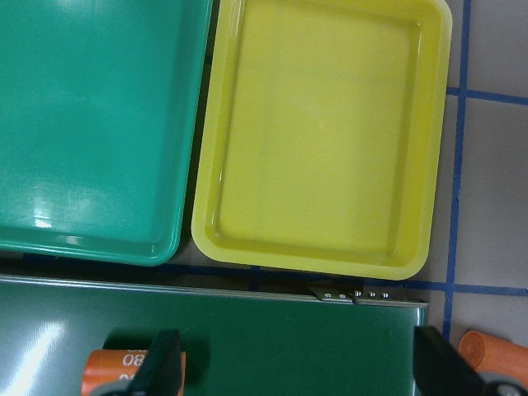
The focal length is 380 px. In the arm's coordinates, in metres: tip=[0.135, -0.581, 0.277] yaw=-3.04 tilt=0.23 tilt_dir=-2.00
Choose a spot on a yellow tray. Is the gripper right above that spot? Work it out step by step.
Yellow tray: pixel (323, 129)
Spot straight below the gripper: (249, 270)
Gap right in the image ≈ 0.089 m
Gap up in the image ≈ 0.160 m
Image right, in the arm's axes = (cos(yaw), sin(yaw)) = (cos(-3.04), sin(-3.04)) = (-0.995, -0.101)
Image up, in the arm's axes = (-sin(yaw), cos(yaw)) = (0.101, -0.995)
Move = gap right * image right + gap up * image up = 0.089 * (-0.995, -0.101) + 0.160 * (0.101, -0.995) = (-0.072, -0.168) m
Target = tip + move = (0.135, -0.581) + (-0.072, -0.168) = (0.063, -0.749) m
Length of the move = sqrt((-0.072)^2 + (-0.168)^2) = 0.183 m
Lined up (within 0.02 m)? 0.183 >= 0.02, so no
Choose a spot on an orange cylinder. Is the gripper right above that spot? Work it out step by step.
Orange cylinder: pixel (490, 354)
Spot straight below the gripper: (249, 270)
Gap right in the image ≈ 0.266 m
Gap up in the image ≈ -0.099 m
Image right, in the arm's axes = (cos(yaw), sin(yaw)) = (cos(-3.04), sin(-3.04)) = (-0.995, -0.101)
Image up, in the arm's axes = (-sin(yaw), cos(yaw)) = (0.101, -0.995)
Move = gap right * image right + gap up * image up = 0.266 * (-0.995, -0.101) + (-0.099) * (0.101, -0.995) = (-0.275, 0.072) m
Target = tip + move = (0.135, -0.581) + (-0.275, 0.072) = (-0.140, -0.509) m
Length of the move = sqrt((-0.275)^2 + 0.072^2) = 0.284 m
Lined up (within 0.02 m)? 0.284 >= 0.02, so no
